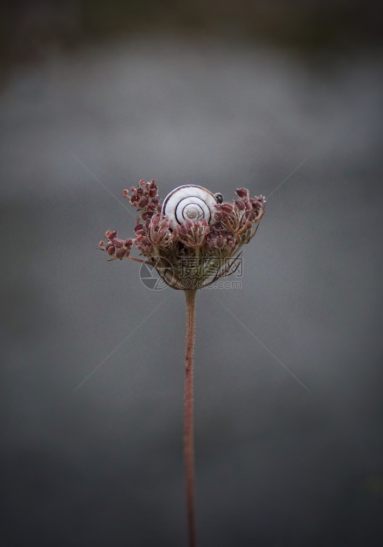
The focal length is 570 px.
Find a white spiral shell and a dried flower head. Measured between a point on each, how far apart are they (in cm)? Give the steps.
White spiral shell: at (189, 204), depth: about 14.1 cm
Dried flower head: at (187, 233), depth: about 13.7 cm
Difference in the image plane: about 0.8 cm
Depth difference = 14.1 - 13.7 = 0.4 cm
Total distance = sqrt(difference in the image plane^2 + depth difference^2) = sqrt(0.8^2 + 0.4^2) = 0.9 cm
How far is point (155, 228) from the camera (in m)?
0.138
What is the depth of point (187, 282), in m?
0.145
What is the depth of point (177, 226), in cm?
14.0
